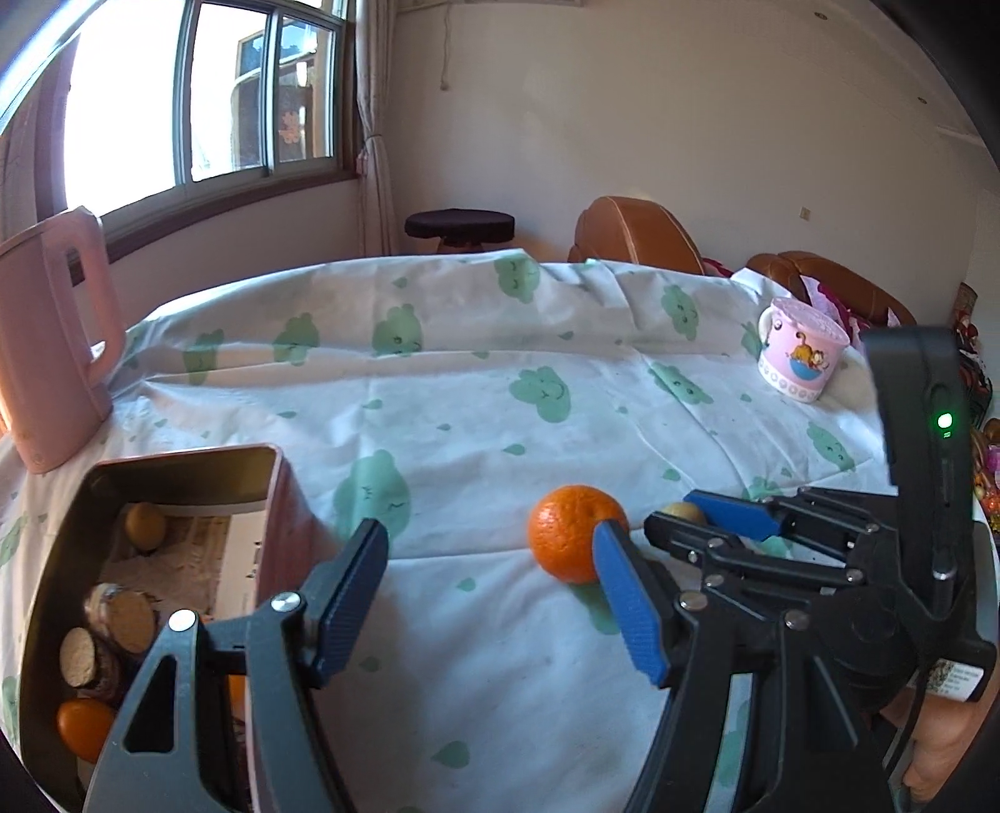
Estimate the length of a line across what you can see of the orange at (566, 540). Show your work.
Physical size ≈ 4.3 cm
Edges: (548, 572), (598, 489)
Size in pixels = √((598 − 548)² + (572 − 489)²) = 97 px
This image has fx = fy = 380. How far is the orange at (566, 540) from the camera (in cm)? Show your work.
Depth = focal length × physical size ÷ size in pixels = 380 × 4.3 ÷ 97 = 16.8 cm
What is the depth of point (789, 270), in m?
1.66
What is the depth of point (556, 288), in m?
0.34
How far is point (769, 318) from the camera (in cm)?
35.0
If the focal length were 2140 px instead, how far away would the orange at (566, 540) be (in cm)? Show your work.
Depth = focal length × physical size ÷ size in pixels = 2140 × 4.3 ÷ 97 = 94.9 cm
